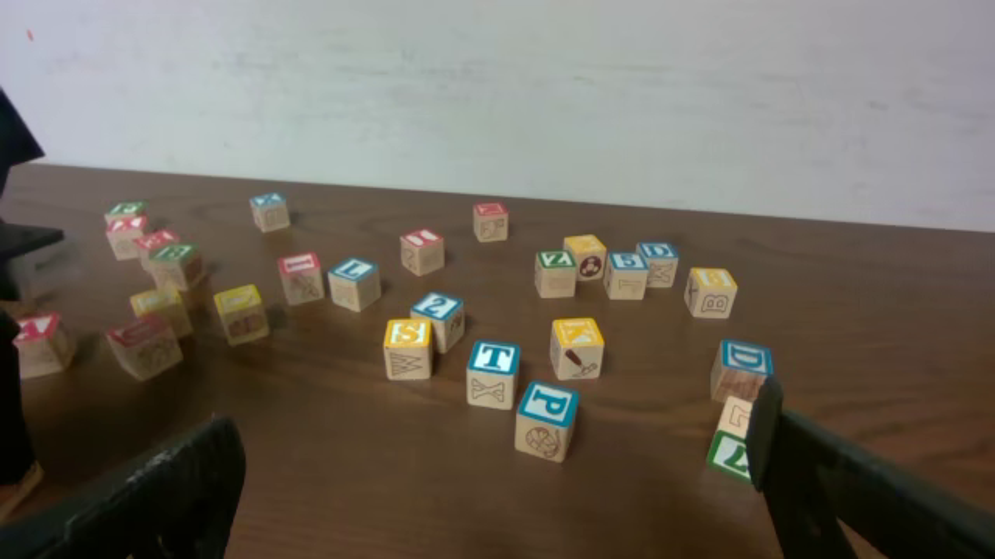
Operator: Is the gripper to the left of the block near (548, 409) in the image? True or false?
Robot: true
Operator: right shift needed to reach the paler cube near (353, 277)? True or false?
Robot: false
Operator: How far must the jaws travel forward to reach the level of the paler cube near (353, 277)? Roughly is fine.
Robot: 290 millimetres
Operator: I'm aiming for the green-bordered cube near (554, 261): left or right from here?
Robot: right
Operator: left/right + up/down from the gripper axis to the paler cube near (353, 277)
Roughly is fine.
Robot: left by 112 millimetres, down by 94 millimetres
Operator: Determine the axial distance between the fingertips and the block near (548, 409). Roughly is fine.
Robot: 154 millimetres
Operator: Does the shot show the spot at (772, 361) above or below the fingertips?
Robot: above
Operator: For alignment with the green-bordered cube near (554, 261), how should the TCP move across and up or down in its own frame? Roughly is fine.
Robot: right by 49 millimetres, down by 92 millimetres
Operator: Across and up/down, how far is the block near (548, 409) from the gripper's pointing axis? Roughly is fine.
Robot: right by 30 millimetres, down by 112 millimetres
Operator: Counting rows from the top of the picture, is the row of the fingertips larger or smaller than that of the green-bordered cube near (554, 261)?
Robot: larger
